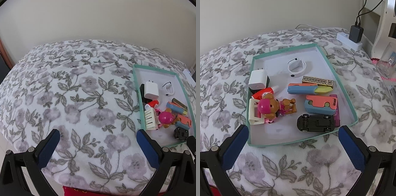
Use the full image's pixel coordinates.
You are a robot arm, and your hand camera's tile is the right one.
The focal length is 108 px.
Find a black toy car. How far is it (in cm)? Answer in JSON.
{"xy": [316, 122], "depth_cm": 20.0}
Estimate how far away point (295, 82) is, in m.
0.292
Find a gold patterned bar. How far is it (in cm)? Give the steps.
Pixel: (318, 81)
Opposite edges: (302, 79), (333, 84)
Span in pixels = √((333 − 302)² + (84 − 79)²) = 31 px
Actual span ≈ 7.9 cm
Depth = focal length × actual span / span in pixels = 108 × 7.9 / 31 = 27.5 cm
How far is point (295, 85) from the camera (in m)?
0.249
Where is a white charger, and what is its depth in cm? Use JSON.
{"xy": [257, 81], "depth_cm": 24.0}
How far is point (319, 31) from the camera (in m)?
0.465
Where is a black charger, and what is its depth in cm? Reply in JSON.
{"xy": [352, 39], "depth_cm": 34.2}
